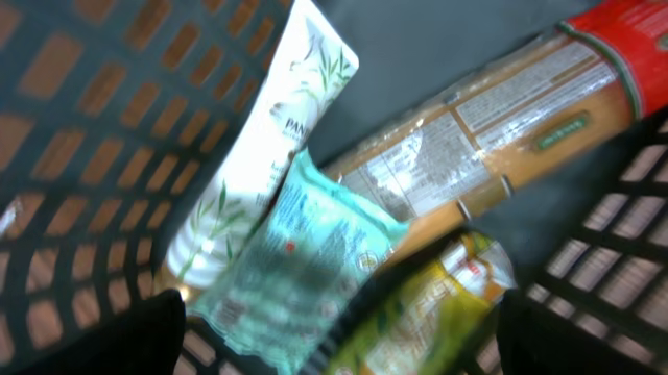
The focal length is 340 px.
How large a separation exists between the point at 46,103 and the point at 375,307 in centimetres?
21.2

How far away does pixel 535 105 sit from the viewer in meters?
0.189

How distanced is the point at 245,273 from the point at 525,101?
18.8 centimetres

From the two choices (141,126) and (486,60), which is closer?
(141,126)

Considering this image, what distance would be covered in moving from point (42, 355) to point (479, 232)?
262mm

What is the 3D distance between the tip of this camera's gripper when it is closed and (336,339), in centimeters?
16.8

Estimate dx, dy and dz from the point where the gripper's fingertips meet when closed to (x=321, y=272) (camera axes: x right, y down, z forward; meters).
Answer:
(-0.007, 0.016, 0.104)

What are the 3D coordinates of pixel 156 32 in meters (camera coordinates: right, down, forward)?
(-0.083, -0.072, 0.155)

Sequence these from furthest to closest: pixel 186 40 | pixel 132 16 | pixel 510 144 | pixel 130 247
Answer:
pixel 130 247 → pixel 510 144 → pixel 186 40 → pixel 132 16

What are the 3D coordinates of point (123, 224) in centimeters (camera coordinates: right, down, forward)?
(-13.5, 2.3, 21.5)

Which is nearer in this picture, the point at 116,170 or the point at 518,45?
the point at 116,170

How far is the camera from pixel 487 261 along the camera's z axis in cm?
19.8

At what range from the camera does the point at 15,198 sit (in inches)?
5.81

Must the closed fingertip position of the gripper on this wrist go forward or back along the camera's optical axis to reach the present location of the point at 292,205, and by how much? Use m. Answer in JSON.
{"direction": "forward", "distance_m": 0.097}

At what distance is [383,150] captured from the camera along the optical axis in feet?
0.693

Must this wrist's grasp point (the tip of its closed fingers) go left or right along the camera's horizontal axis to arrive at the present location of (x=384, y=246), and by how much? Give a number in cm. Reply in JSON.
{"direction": "right", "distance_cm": 3.0}

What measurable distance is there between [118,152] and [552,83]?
24.0 cm

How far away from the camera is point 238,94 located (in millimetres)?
230

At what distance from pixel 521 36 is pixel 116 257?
316 millimetres

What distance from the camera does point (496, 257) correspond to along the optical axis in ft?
0.662

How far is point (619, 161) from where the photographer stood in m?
0.219

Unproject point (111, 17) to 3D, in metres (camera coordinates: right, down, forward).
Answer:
(-0.090, -0.069, 0.134)

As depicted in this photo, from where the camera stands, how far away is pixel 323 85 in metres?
0.213

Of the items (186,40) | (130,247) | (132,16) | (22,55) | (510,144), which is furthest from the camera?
(130,247)

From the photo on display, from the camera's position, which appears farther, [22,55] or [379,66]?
[379,66]

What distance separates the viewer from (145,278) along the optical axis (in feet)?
0.788

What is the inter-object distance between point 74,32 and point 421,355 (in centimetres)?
22.7
